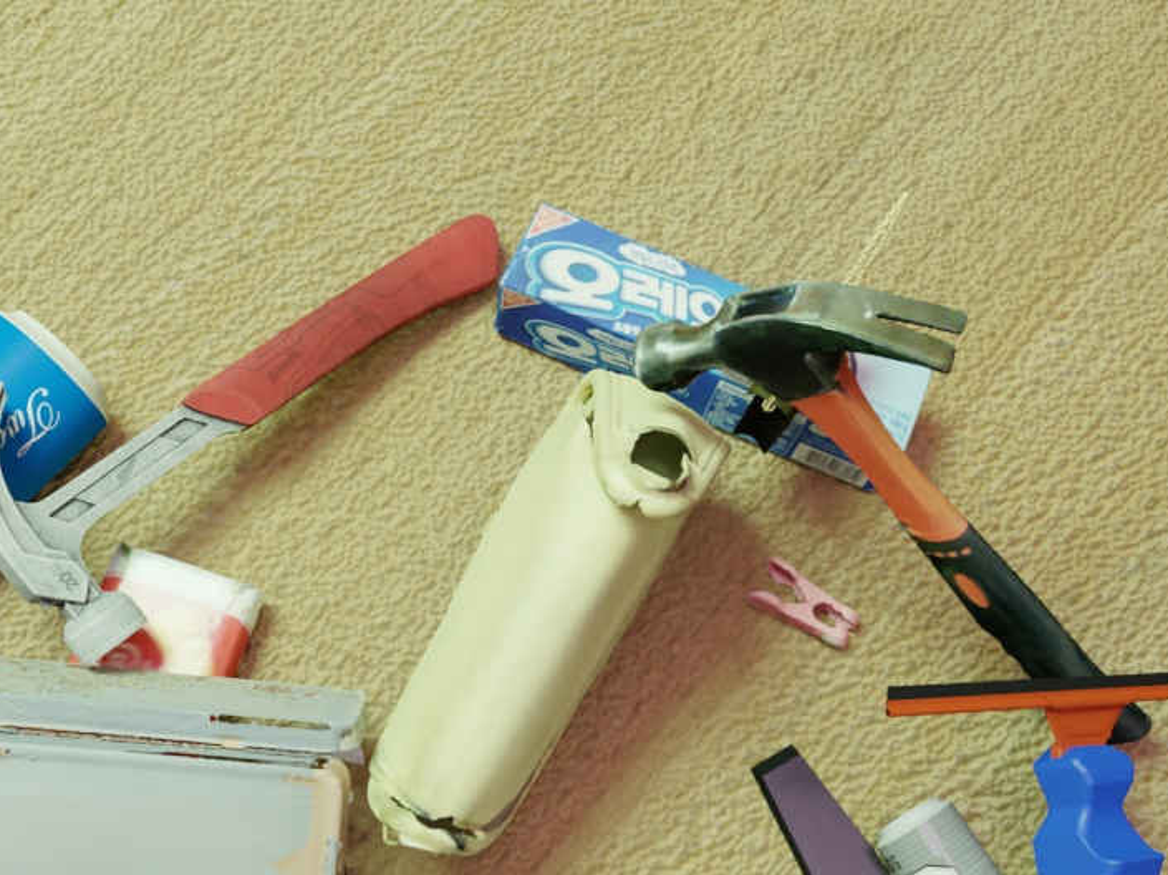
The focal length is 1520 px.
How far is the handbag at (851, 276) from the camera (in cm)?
67.9
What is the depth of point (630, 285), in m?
0.771
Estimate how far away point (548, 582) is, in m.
0.661
